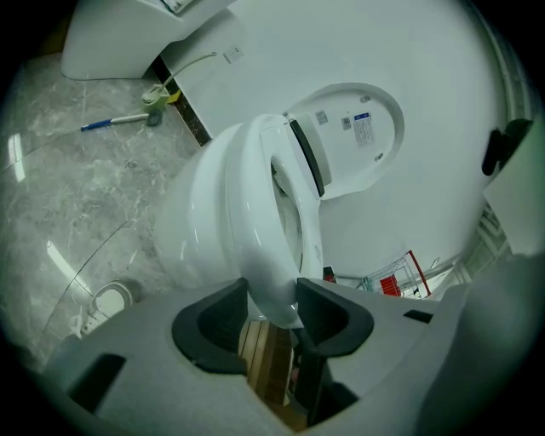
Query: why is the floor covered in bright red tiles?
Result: the floor isn't red, it's grey with a marbled look.
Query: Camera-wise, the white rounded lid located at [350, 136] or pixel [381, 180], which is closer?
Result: white rounded lid located at [350, 136]
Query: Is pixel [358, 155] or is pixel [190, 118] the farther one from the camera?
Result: pixel [190, 118]
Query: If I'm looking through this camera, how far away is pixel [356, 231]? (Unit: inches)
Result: 32.4
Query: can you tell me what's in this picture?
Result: it's a wrist camera view of a bathroom, with a gripper in front of a white toilet whose lid is up and a brush with a blue handle lying on the grey marbled floor.
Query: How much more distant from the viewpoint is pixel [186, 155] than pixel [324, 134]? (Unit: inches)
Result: 5.3
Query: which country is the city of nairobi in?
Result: nairobi is in kenya.
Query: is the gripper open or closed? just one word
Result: open
